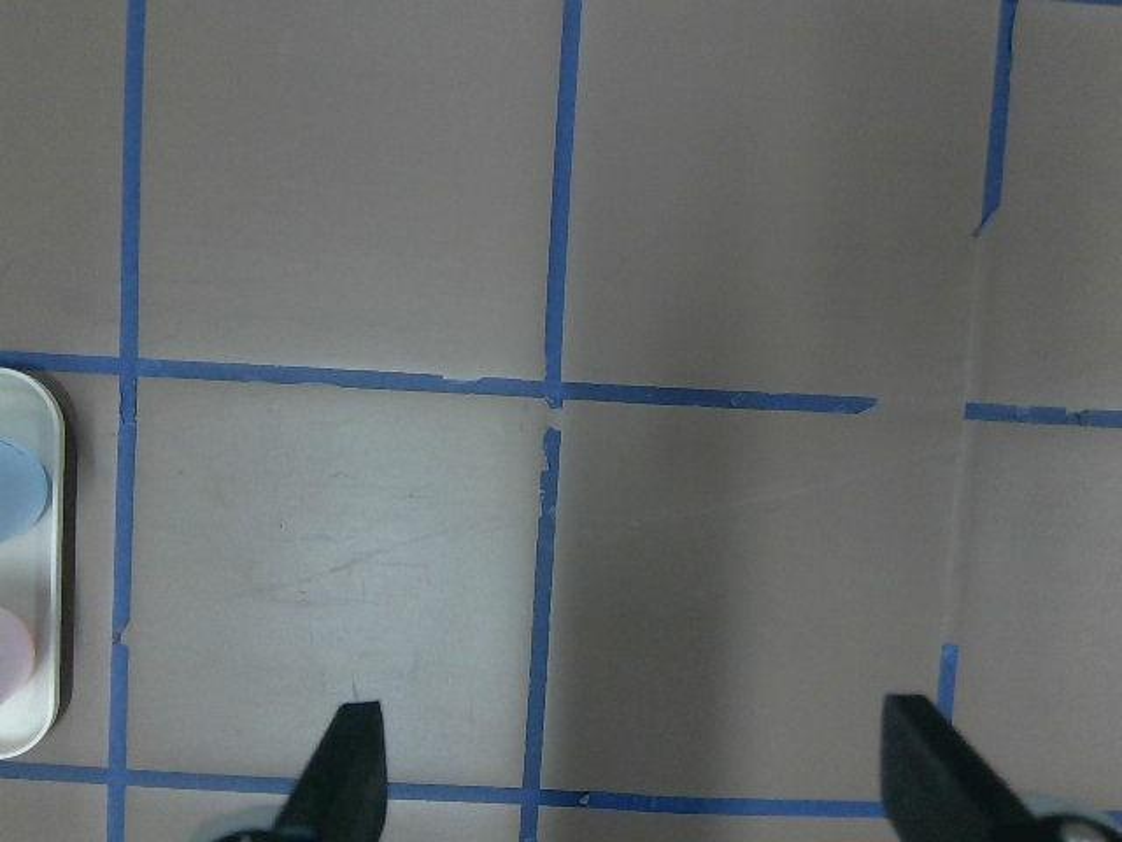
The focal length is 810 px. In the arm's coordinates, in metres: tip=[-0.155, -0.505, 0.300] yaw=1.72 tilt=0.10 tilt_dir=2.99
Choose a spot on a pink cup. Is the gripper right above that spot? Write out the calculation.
Pink cup: at (18, 648)
Spot straight below the gripper: (576, 514)
Offset right in the picture: about -0.313 m
Offset up in the picture: about -0.064 m
Picture right, in the arm's axes = (cos(yaw), sin(yaw)) = (cos(1.72), sin(1.72)) = (-0.149, 0.989)
Picture up, in the arm's axes = (-sin(yaw), cos(yaw)) = (-0.989, -0.149)
Move = offset right * picture right + offset up * picture up = -0.313 * (-0.149, 0.989) + (-0.064) * (-0.989, -0.149) = (0.110, -0.300) m
Goal = tip + move = (-0.155, -0.505) + (0.110, -0.300) = (-0.045, -0.805) m
Distance to move = sqrt(0.110^2 + (-0.300)^2) = 0.320 m
Lined up (within 0.02 m)? 0.320 >= 0.02, so no
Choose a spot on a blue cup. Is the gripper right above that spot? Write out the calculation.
Blue cup: at (25, 486)
Spot straight below the gripper: (576, 514)
Offset right in the picture: about -0.300 m
Offset up in the picture: about 0.026 m
Picture right, in the arm's axes = (cos(yaw), sin(yaw)) = (cos(1.72), sin(1.72)) = (-0.149, 0.989)
Picture up, in the arm's axes = (-sin(yaw), cos(yaw)) = (-0.989, -0.149)
Move = offset right * picture right + offset up * picture up = -0.300 * (-0.149, 0.989) + 0.026 * (-0.989, -0.149) = (0.019, -0.301) m
Goal = tip + move = (-0.155, -0.505) + (0.019, -0.301) = (-0.136, -0.806) m
Distance to move = sqrt(0.019^2 + (-0.301)^2) = 0.302 m
Lined up (within 0.02 m)? 0.302 >= 0.02, so no
